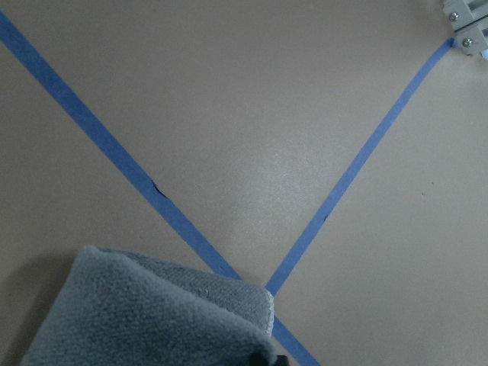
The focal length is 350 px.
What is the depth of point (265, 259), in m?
0.232
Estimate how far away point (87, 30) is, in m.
0.195
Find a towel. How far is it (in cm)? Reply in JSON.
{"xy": [127, 308], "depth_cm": 16.1}
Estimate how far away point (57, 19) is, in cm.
18.8
